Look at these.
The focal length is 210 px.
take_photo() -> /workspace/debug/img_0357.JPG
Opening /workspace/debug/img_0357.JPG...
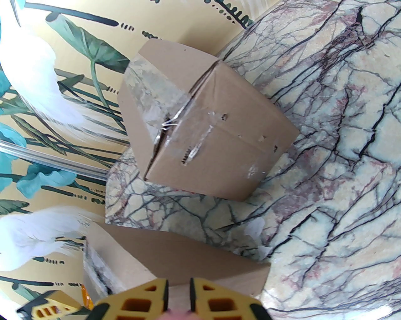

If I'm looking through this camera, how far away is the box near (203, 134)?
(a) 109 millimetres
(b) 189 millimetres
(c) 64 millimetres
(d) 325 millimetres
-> b
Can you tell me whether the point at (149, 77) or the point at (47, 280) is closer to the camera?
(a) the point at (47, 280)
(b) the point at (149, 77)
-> b
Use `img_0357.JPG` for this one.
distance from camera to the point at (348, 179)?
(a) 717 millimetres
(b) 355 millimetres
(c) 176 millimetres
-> c
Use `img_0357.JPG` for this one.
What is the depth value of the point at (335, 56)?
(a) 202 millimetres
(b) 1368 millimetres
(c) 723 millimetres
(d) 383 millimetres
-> a
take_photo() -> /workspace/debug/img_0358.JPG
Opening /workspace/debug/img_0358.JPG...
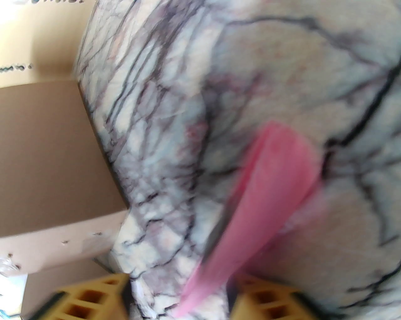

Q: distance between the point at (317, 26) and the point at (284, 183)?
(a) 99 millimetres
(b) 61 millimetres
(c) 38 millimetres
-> b
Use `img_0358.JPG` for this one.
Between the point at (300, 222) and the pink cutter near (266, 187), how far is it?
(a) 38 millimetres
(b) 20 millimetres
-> b
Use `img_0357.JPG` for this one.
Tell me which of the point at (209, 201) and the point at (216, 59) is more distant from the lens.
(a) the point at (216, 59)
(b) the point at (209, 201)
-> b
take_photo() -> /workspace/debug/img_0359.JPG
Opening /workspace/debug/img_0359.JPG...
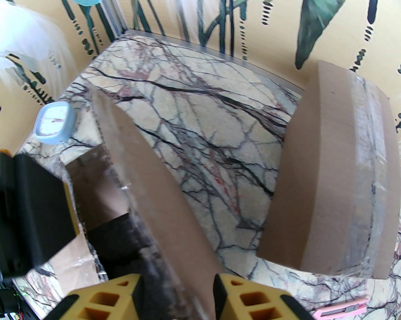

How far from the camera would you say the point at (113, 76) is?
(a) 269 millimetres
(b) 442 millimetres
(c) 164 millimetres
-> b
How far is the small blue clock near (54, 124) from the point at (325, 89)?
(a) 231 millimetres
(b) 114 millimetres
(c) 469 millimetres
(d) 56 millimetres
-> c
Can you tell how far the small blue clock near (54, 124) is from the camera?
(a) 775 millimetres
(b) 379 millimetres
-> b
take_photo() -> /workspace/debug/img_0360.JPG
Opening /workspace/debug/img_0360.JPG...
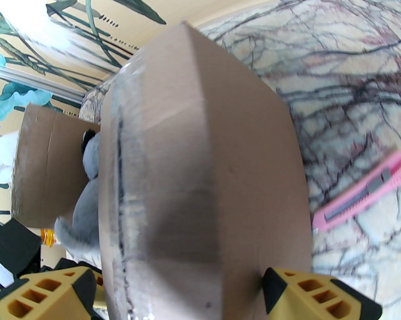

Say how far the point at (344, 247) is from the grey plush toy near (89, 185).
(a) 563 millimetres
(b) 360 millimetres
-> b
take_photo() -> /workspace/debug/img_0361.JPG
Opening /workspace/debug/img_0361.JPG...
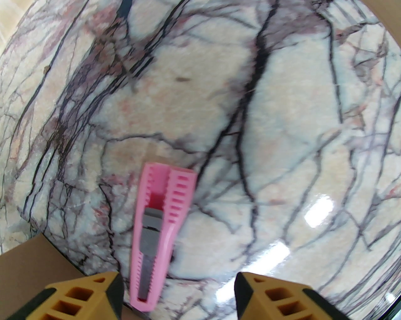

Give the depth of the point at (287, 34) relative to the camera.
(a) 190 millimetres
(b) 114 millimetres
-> b
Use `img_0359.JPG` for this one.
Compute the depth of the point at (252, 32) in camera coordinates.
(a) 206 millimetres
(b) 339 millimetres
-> b
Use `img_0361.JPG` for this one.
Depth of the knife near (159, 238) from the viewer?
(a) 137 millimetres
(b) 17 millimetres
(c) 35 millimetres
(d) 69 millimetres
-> a
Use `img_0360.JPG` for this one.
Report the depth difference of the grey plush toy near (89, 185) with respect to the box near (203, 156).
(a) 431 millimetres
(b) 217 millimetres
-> b
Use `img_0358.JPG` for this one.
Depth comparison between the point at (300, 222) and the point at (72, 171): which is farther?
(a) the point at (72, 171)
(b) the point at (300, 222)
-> a
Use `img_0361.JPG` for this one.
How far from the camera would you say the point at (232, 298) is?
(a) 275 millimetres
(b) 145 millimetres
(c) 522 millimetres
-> b
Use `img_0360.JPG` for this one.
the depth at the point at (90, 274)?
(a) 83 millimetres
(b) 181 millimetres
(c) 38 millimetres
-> a
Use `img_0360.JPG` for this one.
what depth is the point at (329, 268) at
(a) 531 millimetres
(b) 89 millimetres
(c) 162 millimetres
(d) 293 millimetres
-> c
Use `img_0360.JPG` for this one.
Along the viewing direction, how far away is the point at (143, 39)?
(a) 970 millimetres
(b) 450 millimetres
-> b
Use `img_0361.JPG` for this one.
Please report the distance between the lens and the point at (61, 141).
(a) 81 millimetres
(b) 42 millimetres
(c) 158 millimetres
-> c
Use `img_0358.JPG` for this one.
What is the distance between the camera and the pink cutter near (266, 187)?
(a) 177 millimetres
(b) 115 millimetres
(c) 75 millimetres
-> c
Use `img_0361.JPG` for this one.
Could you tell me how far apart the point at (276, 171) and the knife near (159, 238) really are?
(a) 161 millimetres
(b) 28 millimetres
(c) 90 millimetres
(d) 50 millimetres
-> c
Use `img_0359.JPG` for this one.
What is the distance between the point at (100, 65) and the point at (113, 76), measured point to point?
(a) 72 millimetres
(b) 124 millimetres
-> a
